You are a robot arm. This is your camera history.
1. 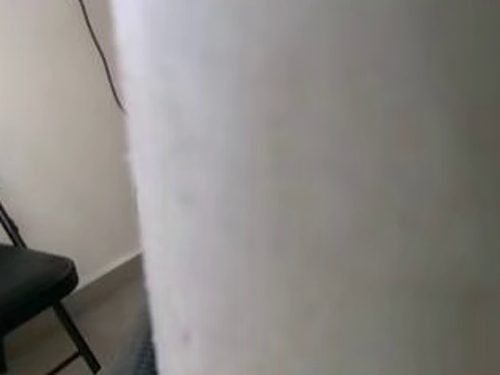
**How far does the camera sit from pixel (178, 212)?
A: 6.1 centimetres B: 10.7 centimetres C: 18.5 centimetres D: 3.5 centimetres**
A

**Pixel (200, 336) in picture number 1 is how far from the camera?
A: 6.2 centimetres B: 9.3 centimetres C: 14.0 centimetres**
A

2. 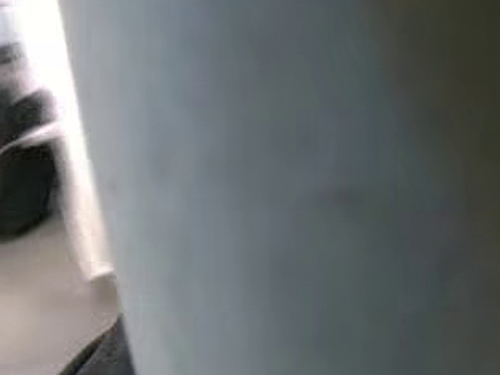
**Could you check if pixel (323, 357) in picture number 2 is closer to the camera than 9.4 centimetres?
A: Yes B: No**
A

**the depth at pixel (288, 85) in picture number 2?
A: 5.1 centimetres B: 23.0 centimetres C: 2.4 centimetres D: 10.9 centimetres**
A

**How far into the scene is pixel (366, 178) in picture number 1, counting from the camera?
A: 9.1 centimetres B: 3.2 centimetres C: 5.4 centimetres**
C

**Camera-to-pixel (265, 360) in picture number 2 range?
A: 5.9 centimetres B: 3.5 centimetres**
A

